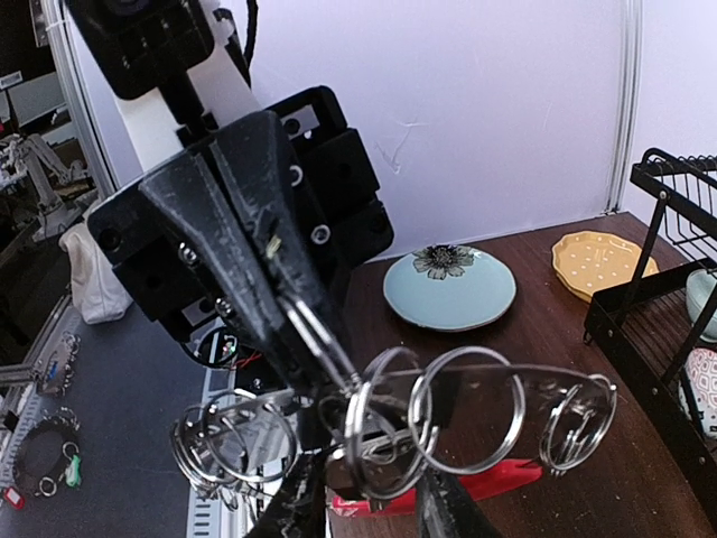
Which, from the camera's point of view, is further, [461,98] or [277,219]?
[461,98]

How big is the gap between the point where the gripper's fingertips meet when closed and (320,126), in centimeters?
11.6

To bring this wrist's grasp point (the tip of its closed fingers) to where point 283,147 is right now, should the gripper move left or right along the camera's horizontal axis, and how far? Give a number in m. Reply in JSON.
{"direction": "left", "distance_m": 0.023}

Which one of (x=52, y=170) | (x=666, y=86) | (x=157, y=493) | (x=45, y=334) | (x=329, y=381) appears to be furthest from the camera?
(x=52, y=170)

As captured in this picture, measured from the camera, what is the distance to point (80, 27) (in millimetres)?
70

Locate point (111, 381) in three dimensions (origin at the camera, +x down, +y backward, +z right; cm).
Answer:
(17.9, -48.1, -39.1)

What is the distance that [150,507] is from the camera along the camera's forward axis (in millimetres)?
322

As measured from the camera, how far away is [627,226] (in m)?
0.65

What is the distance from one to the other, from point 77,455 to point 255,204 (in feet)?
1.77

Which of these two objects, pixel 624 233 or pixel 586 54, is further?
pixel 624 233

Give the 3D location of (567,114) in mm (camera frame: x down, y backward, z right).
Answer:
(-295, -633, 398)

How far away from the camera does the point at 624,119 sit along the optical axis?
63.1 centimetres

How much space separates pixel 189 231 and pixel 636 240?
782 mm

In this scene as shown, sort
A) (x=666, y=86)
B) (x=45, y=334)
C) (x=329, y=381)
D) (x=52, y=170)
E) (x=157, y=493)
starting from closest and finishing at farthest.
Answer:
1. (x=329, y=381)
2. (x=157, y=493)
3. (x=666, y=86)
4. (x=45, y=334)
5. (x=52, y=170)

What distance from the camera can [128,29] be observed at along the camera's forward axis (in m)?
0.08

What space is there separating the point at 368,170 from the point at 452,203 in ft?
1.95

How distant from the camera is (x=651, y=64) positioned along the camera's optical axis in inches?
20.62

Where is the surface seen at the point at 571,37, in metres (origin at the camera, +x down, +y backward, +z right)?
(-0.424, -0.547, 0.387)

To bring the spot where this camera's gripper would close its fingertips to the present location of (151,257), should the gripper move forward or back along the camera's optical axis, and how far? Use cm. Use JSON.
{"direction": "forward", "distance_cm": 2.4}

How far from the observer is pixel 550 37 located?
546mm

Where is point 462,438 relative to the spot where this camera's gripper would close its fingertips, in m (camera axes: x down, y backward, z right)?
(0.131, -0.280, 0.104)

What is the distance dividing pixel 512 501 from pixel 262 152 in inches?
14.79

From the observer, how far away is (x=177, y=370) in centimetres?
49.5

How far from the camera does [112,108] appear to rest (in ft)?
1.63

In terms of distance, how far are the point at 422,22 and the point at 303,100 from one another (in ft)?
1.71

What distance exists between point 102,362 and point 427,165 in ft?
2.16

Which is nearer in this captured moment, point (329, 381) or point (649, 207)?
point (329, 381)
